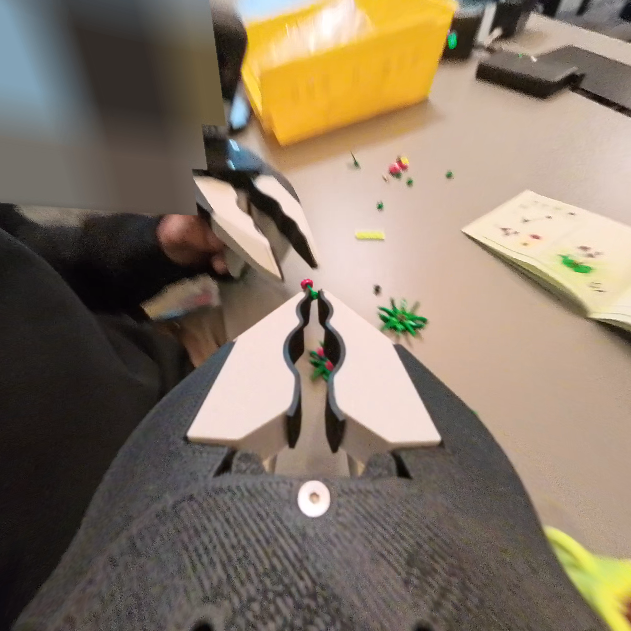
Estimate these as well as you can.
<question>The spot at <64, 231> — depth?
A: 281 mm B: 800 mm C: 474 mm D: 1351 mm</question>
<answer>A</answer>
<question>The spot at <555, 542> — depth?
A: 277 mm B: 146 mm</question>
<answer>B</answer>
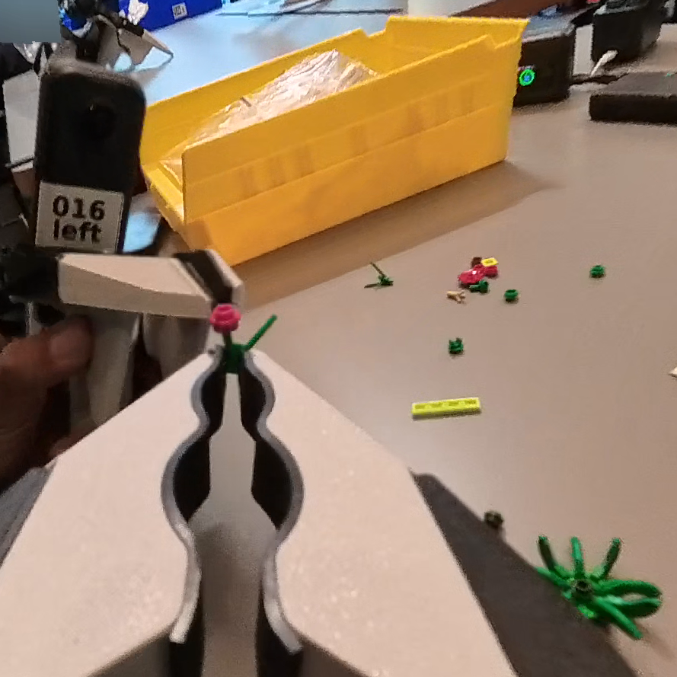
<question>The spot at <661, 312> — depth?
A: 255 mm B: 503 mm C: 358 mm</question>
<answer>C</answer>
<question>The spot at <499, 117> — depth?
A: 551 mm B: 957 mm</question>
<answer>A</answer>
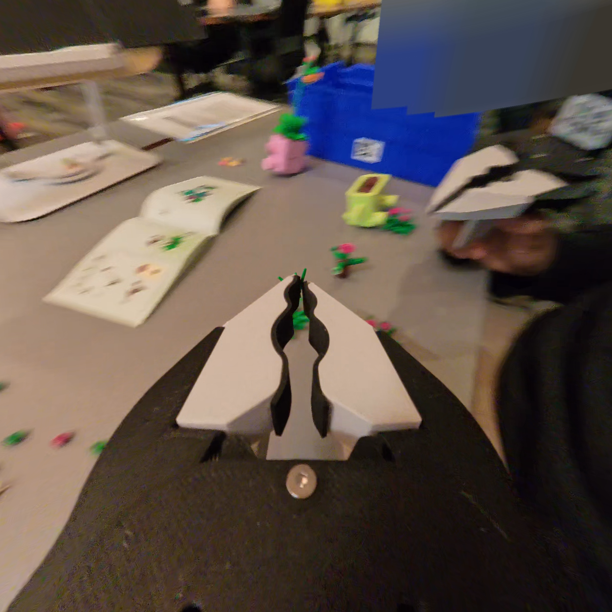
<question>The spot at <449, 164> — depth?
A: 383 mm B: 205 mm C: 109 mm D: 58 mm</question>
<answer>A</answer>
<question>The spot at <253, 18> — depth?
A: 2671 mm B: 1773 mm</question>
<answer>B</answer>
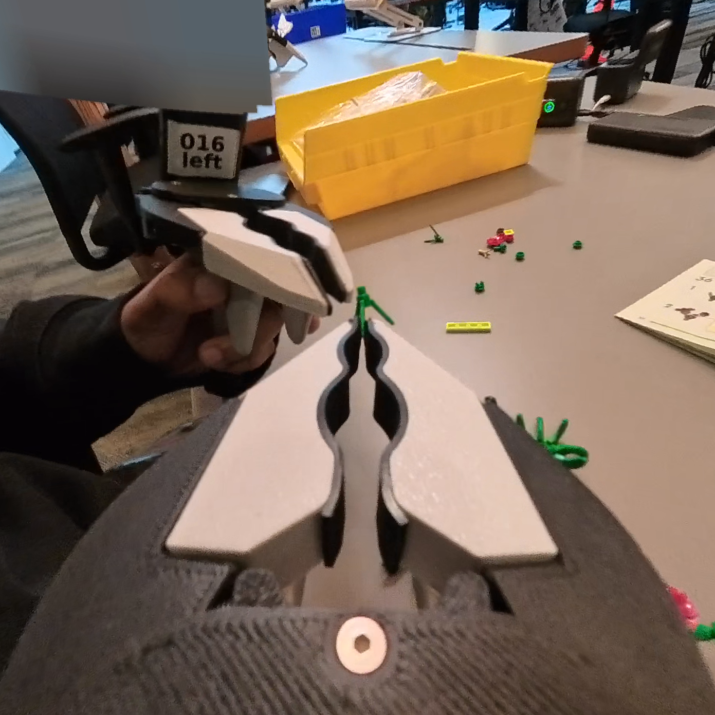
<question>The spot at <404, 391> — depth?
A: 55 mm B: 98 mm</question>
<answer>B</answer>
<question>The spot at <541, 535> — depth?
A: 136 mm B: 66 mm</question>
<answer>B</answer>
